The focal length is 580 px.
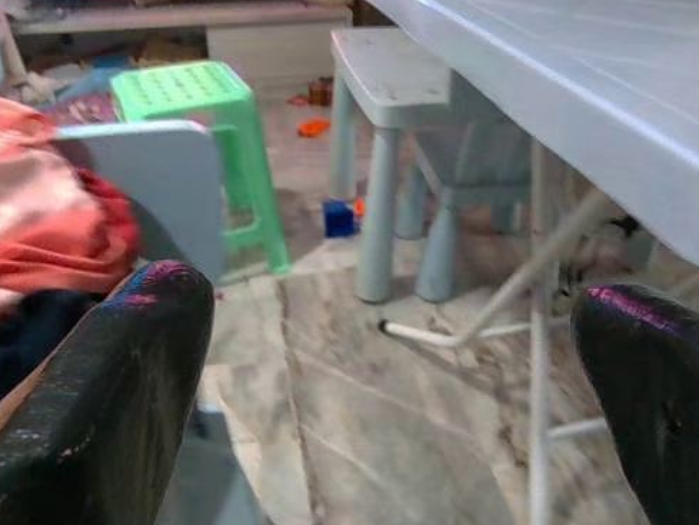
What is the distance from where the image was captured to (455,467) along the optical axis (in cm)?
98.6

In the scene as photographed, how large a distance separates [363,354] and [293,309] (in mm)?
201

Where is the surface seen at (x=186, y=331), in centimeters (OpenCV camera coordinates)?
(-2.4, 1.0, 8.7)

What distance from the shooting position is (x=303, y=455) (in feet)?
3.29

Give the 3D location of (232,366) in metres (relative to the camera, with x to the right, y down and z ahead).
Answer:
(-0.233, 0.209, 1.161)

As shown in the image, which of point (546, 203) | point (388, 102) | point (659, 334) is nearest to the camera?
point (659, 334)

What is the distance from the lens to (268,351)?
119.3 cm

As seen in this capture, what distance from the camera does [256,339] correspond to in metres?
1.22

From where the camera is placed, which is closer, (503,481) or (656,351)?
(656,351)

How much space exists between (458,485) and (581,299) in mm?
946

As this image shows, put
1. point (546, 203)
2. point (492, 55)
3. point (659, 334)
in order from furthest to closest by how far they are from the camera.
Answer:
1. point (546, 203)
2. point (492, 55)
3. point (659, 334)

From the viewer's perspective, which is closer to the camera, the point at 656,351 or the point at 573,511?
the point at 656,351

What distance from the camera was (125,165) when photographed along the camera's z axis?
1.745ft

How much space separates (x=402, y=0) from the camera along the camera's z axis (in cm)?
63.5

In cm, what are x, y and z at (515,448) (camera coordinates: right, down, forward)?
(29.0, 32.6, 101.1)

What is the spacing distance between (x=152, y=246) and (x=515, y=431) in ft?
2.46

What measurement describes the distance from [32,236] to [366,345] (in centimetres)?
89.2

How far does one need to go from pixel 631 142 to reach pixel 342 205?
1186mm

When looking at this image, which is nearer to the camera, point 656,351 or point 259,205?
point 656,351

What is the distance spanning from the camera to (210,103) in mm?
1138

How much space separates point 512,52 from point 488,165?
73.1 cm

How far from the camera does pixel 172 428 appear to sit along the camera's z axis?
0.08 m

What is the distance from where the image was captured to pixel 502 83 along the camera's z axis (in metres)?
0.44
